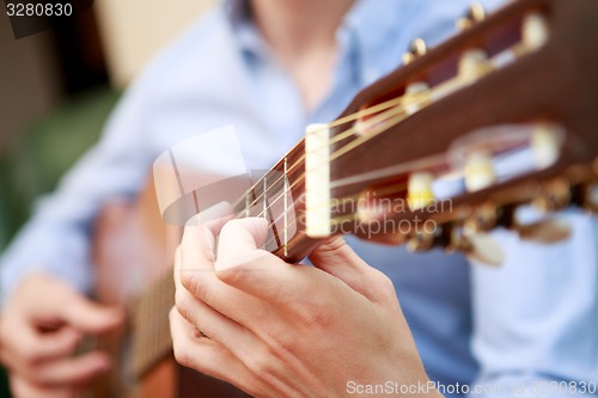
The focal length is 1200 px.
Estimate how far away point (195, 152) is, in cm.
60.0
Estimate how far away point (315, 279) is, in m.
0.53
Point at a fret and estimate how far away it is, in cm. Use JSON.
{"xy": [286, 206], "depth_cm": 54.7}
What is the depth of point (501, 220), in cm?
45.6
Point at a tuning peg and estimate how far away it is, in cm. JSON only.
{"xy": [544, 231], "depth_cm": 45.4}
